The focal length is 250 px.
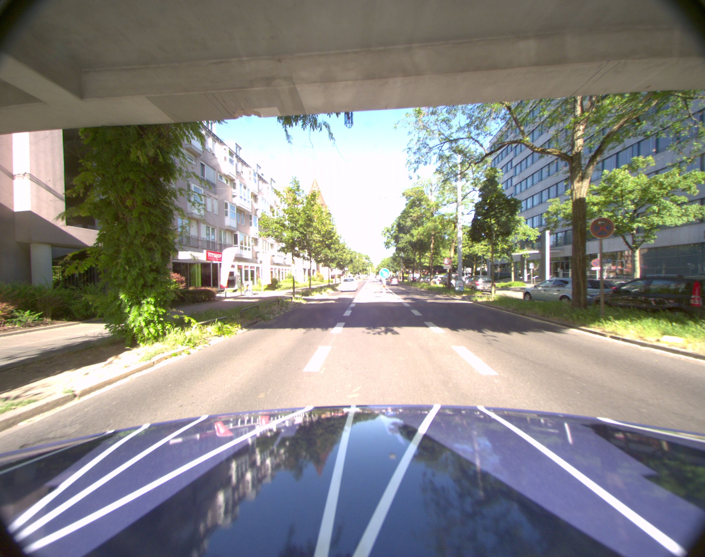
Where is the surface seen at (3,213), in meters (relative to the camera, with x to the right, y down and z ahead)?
(-12.56, -2.43, 8.89)

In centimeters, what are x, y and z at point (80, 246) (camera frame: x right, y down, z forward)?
(-1159, -147, 1049)

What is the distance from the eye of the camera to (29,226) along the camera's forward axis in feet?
29.7

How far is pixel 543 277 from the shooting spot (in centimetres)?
3610

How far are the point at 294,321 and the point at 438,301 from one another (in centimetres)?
1004

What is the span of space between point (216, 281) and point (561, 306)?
1206 inches

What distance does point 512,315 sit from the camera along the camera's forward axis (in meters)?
10.4

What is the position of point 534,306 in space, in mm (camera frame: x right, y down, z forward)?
(7525, 1061, 10331)

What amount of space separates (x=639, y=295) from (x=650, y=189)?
1250 centimetres

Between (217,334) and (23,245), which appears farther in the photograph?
(23,245)

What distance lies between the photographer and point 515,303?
12.8 meters

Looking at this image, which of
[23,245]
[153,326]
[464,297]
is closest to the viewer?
[153,326]

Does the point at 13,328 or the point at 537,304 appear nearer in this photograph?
the point at 13,328

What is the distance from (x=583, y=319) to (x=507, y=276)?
51.1m

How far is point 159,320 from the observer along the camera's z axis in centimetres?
564

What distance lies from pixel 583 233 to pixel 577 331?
319 centimetres

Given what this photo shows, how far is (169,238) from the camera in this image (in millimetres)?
5434

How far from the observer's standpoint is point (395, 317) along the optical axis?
385 inches

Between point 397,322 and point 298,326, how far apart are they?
3.51 metres

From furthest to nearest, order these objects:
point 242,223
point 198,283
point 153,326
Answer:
point 242,223
point 198,283
point 153,326

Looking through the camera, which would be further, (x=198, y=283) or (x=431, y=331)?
(x=198, y=283)

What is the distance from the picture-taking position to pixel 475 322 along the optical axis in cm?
875

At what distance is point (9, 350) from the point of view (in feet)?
18.2
